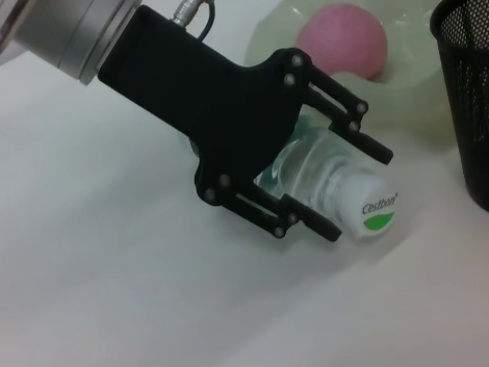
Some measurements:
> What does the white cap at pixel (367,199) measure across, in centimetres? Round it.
About 3 cm
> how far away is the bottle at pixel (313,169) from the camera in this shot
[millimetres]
About 340 mm
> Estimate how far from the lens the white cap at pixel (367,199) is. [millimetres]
About 317 mm
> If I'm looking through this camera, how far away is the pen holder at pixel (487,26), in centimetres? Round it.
About 32 cm
